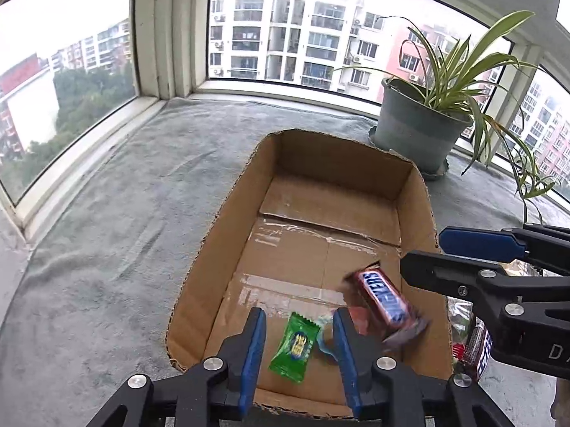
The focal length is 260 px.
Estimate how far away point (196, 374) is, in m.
0.070
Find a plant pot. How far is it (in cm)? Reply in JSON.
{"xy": [421, 134], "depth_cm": 29.7}
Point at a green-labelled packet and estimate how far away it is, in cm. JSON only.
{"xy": [288, 362], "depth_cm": 15.1}
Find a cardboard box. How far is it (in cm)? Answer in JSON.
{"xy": [317, 207], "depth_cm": 27.1}
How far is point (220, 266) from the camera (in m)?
0.184
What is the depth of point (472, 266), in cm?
9.2
